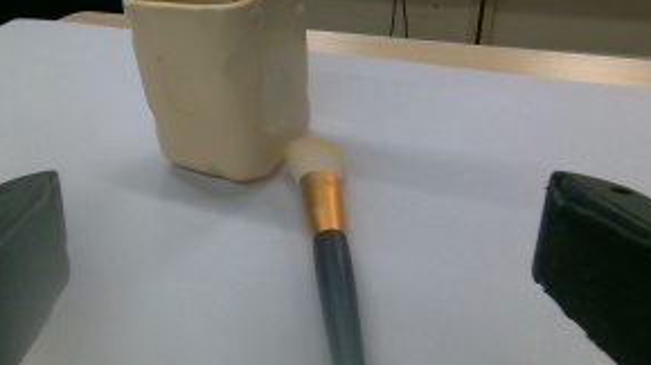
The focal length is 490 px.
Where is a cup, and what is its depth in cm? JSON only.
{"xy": [219, 46], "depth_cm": 23.9}
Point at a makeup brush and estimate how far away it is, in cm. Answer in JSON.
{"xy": [314, 156], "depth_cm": 27.7}
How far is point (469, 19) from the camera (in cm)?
141.7
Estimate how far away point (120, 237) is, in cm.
26.6
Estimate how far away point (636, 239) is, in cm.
6.7
